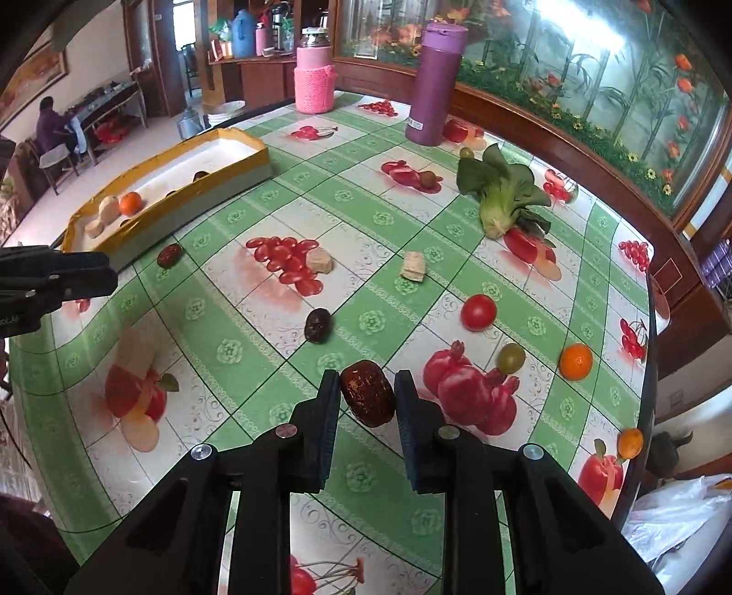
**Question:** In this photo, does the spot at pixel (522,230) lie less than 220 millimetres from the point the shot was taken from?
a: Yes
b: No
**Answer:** b

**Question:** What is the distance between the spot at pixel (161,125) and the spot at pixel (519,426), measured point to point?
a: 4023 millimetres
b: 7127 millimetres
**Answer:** a

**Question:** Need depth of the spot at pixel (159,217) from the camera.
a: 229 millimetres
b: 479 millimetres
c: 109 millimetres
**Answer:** a

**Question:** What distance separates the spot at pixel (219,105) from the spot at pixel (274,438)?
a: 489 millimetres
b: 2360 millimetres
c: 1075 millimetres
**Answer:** b

